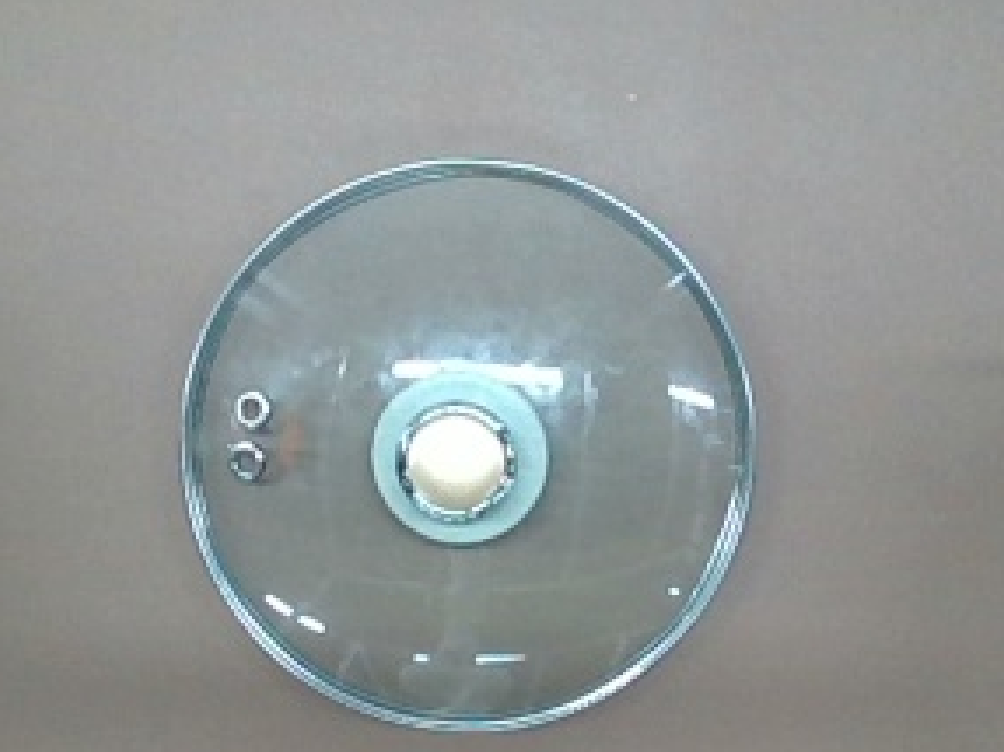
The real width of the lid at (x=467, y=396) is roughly 23.6 centimetres.
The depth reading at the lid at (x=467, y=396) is 54.4 centimetres.
